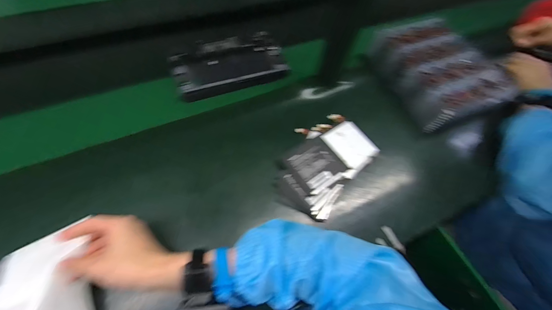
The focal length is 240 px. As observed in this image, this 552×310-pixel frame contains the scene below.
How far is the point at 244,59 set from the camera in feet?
1.861

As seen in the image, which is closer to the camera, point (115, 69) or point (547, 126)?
point (547, 126)

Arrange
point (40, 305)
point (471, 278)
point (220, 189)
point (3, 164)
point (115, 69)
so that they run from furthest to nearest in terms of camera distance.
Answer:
point (115, 69), point (471, 278), point (3, 164), point (220, 189), point (40, 305)

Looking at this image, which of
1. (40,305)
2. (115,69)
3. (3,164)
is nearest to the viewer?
(40,305)

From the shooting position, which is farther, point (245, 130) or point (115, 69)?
point (115, 69)

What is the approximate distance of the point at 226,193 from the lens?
0.421 m

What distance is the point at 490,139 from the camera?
51.4cm

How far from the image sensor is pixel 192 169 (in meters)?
0.432

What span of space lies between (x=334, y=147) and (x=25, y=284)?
0.480 meters

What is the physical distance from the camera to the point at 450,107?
0.464 m

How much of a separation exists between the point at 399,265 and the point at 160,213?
359 mm

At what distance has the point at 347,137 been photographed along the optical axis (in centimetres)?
46.9

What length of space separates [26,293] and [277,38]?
64.0cm

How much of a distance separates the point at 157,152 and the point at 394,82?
0.520 m

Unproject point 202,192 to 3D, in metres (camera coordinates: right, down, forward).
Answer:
(-0.129, 0.066, 0.416)

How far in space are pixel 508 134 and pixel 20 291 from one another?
0.813 metres

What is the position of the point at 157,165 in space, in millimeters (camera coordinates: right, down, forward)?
(-213, 19, 424)

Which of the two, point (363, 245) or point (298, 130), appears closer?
point (363, 245)

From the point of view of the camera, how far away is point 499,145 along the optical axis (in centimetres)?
48.0

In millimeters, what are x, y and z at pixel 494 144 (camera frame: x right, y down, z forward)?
(457, -23, 497)

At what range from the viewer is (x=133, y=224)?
1.035ft

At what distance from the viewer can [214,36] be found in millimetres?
597

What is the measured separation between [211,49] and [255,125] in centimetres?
24.2
